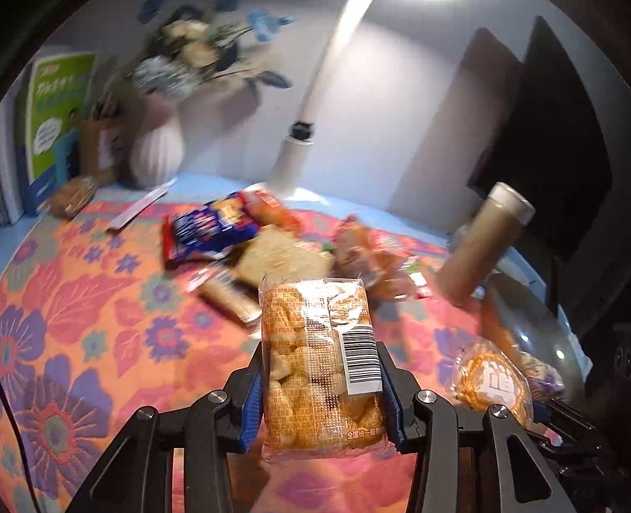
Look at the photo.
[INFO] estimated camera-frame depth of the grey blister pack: no grey blister pack in view
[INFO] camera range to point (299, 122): 0.36 metres
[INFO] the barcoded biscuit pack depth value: 0.09 metres
